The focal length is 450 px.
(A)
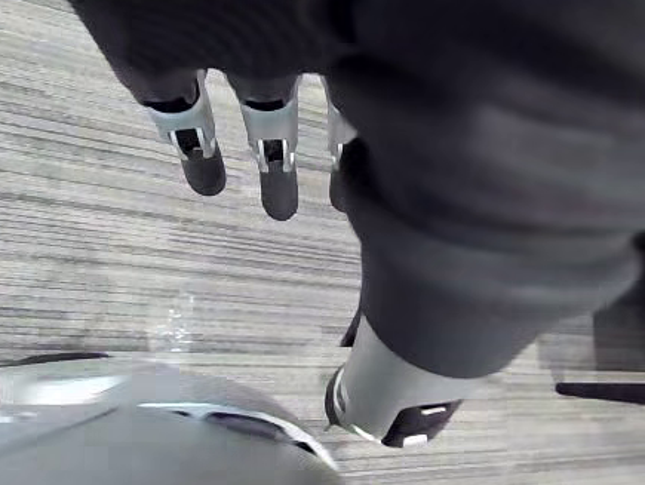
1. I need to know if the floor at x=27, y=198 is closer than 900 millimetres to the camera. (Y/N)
Y
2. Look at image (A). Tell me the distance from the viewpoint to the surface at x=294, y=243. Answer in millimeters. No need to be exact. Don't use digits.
six hundred twenty-six millimetres
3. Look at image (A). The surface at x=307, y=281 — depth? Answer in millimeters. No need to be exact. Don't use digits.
six hundred twenty-three millimetres
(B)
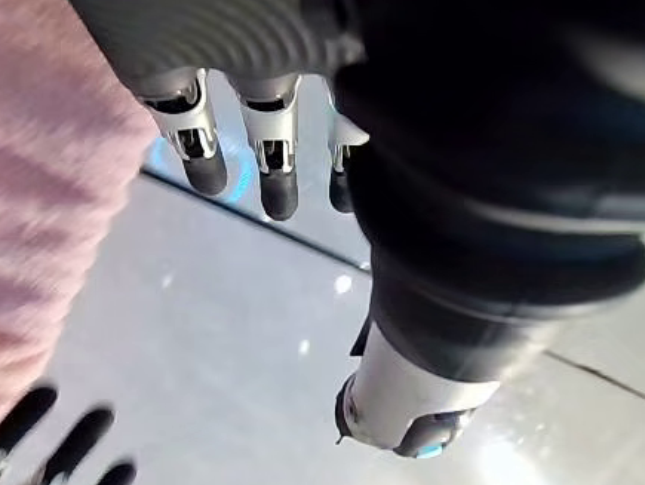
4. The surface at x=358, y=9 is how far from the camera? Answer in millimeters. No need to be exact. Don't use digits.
seventy-three millimetres
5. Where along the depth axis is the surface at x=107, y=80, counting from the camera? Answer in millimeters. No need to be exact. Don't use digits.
one hundred eighty-seven millimetres
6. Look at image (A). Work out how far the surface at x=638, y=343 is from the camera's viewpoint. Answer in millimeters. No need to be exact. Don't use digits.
eight hundred seventy-one millimetres
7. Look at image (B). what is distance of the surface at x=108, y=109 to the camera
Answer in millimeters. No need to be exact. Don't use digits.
one hundred ninety-one millimetres
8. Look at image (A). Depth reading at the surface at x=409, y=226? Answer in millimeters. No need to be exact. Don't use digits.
eighty-one millimetres
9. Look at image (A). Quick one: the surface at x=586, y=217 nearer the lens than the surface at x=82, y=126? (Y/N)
Y
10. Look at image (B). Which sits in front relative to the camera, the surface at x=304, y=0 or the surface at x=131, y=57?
the surface at x=304, y=0
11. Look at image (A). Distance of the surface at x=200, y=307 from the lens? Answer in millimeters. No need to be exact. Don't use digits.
five hundred sixty millimetres
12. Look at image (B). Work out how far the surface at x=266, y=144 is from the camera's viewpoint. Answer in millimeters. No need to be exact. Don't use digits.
one hundred seventy-nine millimetres
